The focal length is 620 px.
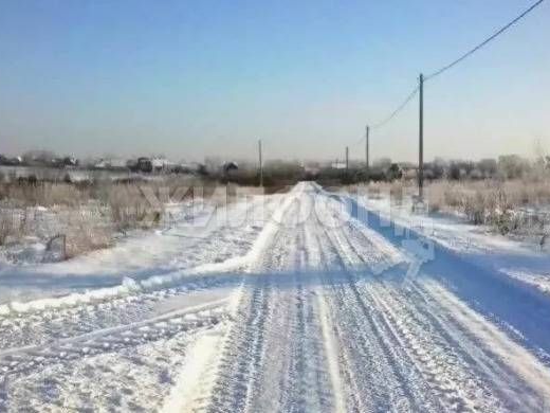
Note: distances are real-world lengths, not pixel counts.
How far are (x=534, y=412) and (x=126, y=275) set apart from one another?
6846 mm

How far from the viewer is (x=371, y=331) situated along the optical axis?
6758mm

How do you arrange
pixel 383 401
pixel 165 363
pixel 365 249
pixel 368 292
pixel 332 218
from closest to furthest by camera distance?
pixel 383 401, pixel 165 363, pixel 368 292, pixel 365 249, pixel 332 218

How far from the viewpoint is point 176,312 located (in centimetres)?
758

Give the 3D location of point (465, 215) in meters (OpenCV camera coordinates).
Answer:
(7.10, 0.33, 22.86)

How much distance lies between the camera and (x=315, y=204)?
33.1 meters

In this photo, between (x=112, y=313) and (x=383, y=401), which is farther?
(x=112, y=313)

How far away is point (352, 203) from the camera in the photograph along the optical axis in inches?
1390

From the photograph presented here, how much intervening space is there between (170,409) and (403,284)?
19.2ft

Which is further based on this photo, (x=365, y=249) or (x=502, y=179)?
(x=502, y=179)

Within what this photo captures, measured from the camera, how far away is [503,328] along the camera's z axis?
6.91 m

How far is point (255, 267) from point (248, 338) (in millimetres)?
4850

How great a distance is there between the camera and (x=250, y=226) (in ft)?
63.6

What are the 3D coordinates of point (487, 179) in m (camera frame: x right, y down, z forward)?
(17.34, -2.20, 50.26)

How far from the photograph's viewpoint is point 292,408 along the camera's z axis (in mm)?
4569

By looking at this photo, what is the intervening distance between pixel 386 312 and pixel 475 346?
1596mm

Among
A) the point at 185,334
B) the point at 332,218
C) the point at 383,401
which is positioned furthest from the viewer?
the point at 332,218

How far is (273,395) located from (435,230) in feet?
47.4

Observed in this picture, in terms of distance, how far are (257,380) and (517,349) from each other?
2698mm

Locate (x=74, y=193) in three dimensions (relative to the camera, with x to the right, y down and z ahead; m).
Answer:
(-9.52, -0.63, 29.58)

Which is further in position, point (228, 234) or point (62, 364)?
point (228, 234)

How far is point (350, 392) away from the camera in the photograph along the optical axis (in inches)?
192

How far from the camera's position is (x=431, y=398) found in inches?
187
